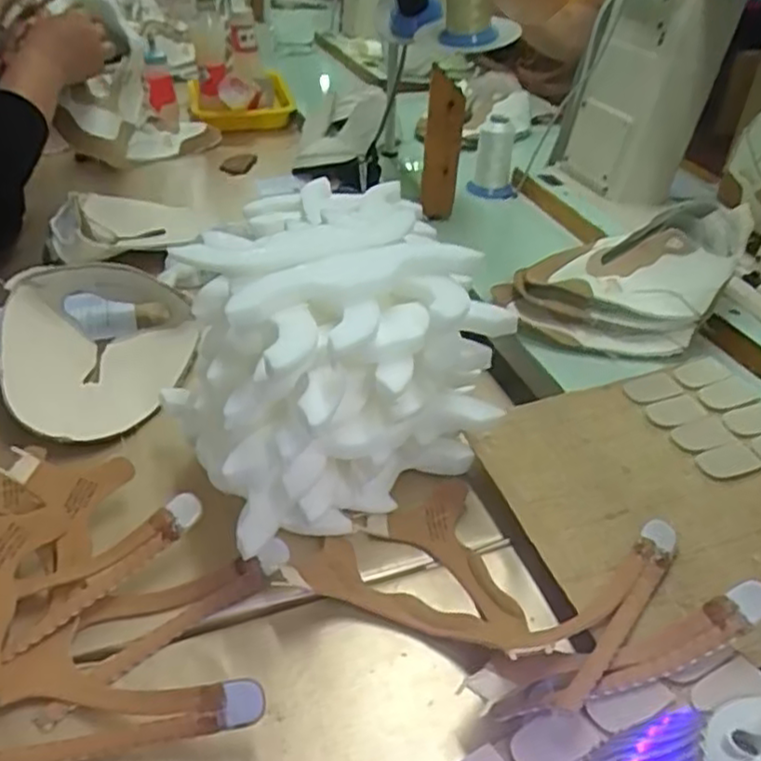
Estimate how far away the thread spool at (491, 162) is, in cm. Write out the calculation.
Opposite edges: (492, 114), (491, 199)
Actual size ≈ 12.4 cm
Size in pixels = sqrt((492 - 491)^2 + (199 - 114)^2) = 85 px
Focal length ≈ 710 px
Distance = focal length * actual size / size in pixels = 710 * 12.4 / 85 = 103.6 cm
